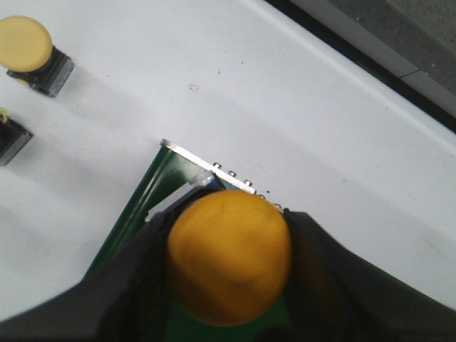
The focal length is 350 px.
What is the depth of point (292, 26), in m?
0.36
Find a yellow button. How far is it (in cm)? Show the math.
Pixel: (26, 43)
Endpoints: (26, 16), (26, 71)
Size in the image = 71 - 16 = 55 px
Physical size ≈ 3.7 cm
Distance = focal length × physical size / size in the image = 350 × 3.7 / 55 = 23.5 cm
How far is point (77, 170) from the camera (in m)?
0.30
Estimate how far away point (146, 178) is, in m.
0.26
